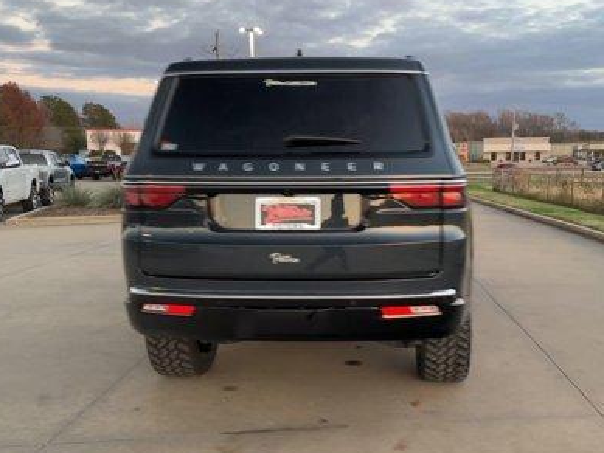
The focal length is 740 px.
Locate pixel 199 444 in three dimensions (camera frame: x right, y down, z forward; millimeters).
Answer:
(-548, 1168, 3967)

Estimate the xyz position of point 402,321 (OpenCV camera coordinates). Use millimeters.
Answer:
(520, 492, 3782)

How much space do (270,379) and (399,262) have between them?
1722mm

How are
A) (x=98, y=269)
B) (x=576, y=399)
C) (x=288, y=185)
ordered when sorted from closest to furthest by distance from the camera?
(x=288, y=185), (x=576, y=399), (x=98, y=269)

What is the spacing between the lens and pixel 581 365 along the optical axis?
5186mm

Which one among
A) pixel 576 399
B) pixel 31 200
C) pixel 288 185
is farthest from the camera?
pixel 31 200

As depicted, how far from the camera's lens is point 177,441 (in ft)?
13.2

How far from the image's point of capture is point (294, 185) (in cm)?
372

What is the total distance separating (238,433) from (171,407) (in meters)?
0.62

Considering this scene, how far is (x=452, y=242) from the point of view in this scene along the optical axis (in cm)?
377

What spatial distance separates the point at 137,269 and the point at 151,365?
1.48 meters

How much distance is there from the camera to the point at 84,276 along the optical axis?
9063 millimetres

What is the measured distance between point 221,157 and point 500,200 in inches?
762

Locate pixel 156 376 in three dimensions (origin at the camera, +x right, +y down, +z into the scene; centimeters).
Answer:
(-101, 104, 514)

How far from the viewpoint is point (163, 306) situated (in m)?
3.93

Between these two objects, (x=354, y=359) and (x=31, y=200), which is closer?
(x=354, y=359)

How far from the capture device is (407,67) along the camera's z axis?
406 cm

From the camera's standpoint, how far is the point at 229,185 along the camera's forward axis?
12.4 feet

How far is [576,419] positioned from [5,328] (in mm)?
4818

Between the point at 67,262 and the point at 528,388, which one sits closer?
the point at 528,388

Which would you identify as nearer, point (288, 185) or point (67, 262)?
point (288, 185)

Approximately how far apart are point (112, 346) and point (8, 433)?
1.77m

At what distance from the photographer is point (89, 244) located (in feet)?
40.6
